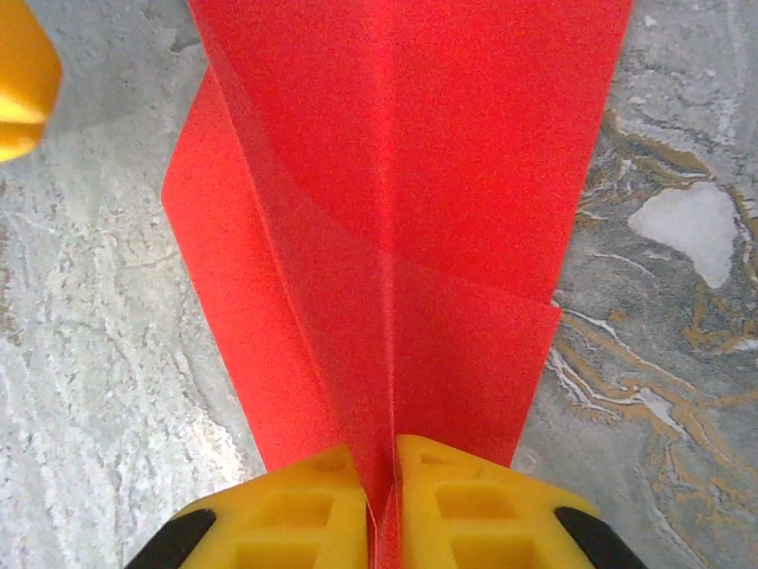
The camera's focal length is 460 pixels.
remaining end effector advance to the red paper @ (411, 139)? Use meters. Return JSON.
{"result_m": 0.037}
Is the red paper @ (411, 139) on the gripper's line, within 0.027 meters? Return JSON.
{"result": false}
